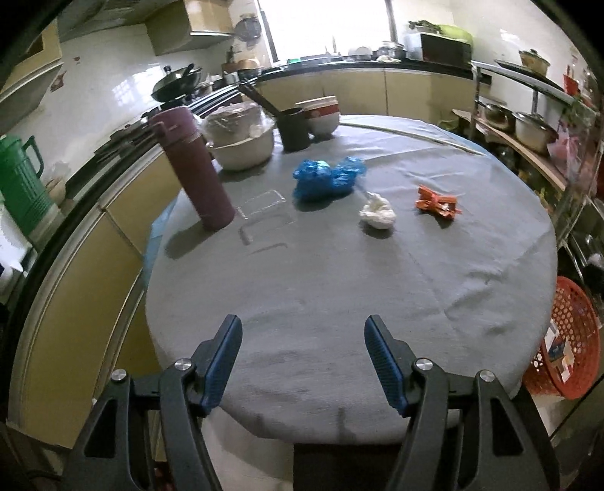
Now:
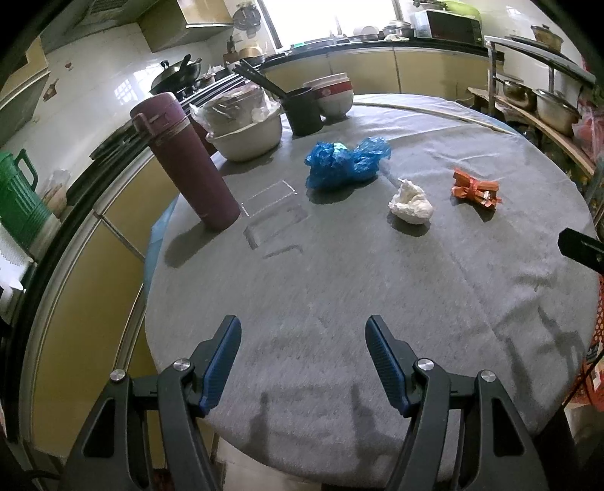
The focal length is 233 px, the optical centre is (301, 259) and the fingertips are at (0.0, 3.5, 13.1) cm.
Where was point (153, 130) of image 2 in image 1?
[170, 138]
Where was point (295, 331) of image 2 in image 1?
[279, 314]
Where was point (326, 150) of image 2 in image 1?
[311, 167]
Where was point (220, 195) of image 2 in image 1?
[219, 199]
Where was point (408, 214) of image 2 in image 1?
[375, 220]
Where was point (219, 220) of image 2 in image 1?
[217, 221]
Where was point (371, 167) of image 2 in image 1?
[348, 182]
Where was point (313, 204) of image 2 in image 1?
[298, 211]
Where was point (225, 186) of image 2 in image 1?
[223, 192]
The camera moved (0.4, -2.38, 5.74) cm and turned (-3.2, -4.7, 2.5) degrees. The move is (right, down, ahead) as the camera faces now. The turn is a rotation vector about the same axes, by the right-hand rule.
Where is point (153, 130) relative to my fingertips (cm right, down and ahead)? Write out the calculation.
In image 1: (170, 138)
Lens distortion: too large to triangulate
Depth by eye ≈ 19.7 cm
Right of the camera ≈ -17.1 cm
Down from the camera ≈ -14.9 cm
From the fingertips = (right, down, depth) − fingertips = (-17.1, -14.9, 19.7) − (0.0, 3.5, 13.1) = (-17.1, -18.4, 6.6) cm
Between the fingers? no
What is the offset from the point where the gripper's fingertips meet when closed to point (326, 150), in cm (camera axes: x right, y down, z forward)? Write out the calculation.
In image 1: (311, 167)
Lens distortion: small
Without the rotation = (311, 167) rotated by (3.2, 4.7, -2.5) degrees = (326, 150)
Parallax in x = 326 − 326 = 0 px, too small to triangulate
Depth by eye ≈ 27.8 cm
Right of the camera ≈ 3.2 cm
Down from the camera ≈ -14.1 cm
From the fingertips = (right, down, depth) − fingertips = (3.2, -14.1, 27.8) − (0.0, 3.5, 13.1) = (3.2, -17.6, 14.7) cm
Between the fingers? no
